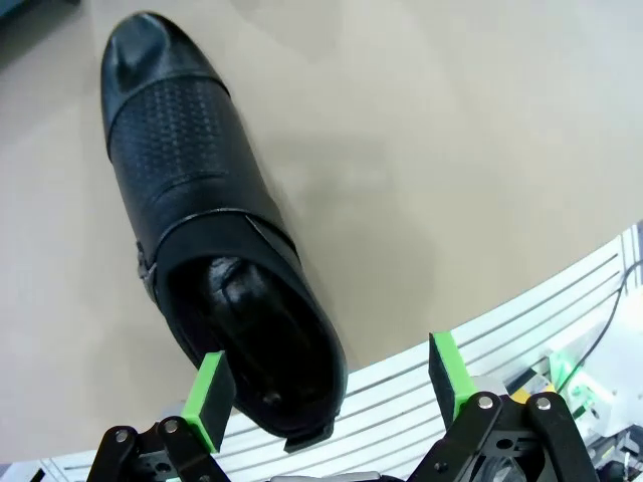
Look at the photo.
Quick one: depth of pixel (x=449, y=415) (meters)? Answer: Close to 0.106 m.
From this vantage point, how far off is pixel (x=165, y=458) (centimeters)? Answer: Roughly 8.8 cm from the viewpoint.
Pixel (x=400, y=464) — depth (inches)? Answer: It's 17.6 in away.
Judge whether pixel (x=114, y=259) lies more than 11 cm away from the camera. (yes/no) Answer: Yes
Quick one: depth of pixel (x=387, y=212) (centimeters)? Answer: Its depth is about 24.2 cm.
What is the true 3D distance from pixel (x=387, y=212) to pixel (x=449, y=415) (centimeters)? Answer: 15.7 cm
